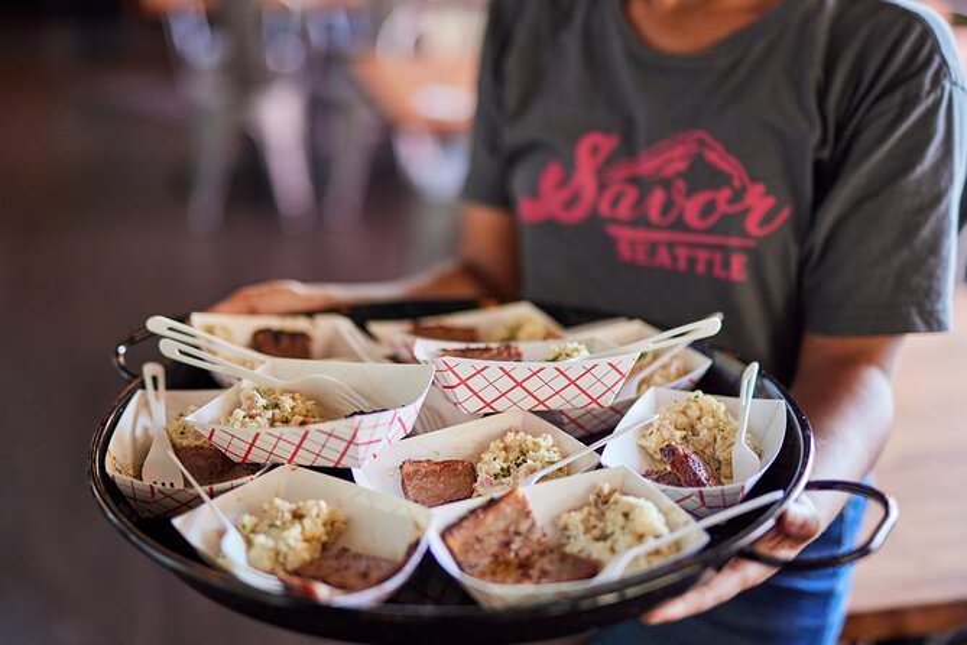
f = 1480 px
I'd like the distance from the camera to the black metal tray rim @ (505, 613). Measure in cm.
Depth: 69.3cm.
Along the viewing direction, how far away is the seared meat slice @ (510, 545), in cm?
75.9cm.
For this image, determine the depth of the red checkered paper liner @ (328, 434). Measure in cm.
78.8cm from the camera.
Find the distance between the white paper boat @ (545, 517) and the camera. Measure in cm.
Its depth is about 78.7cm.
